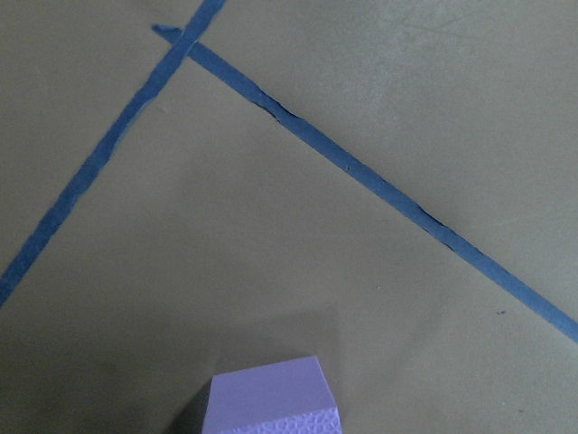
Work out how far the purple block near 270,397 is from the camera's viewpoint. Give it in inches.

about 7.5 in

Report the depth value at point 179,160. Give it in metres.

about 0.218 m

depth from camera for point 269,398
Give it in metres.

about 0.189 m

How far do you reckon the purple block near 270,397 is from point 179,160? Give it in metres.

about 0.125 m

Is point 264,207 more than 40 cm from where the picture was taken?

nope

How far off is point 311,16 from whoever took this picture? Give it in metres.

about 0.215 m

